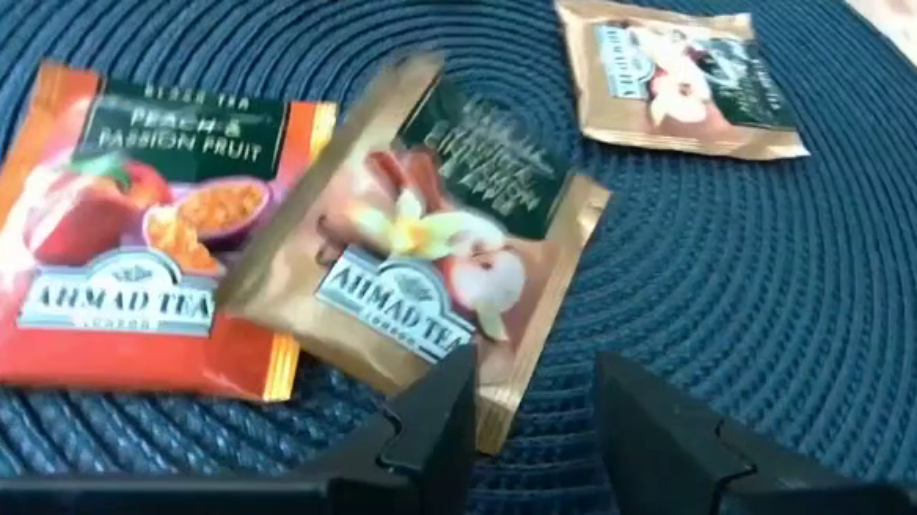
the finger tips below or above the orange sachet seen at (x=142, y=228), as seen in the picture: below
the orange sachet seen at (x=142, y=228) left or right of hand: left
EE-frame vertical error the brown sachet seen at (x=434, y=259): up: 2.2 centimetres
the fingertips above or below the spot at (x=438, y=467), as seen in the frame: above
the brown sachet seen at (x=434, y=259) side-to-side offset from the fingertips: left: 2.5 centimetres
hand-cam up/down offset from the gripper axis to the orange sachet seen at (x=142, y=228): up: 3.1 centimetres
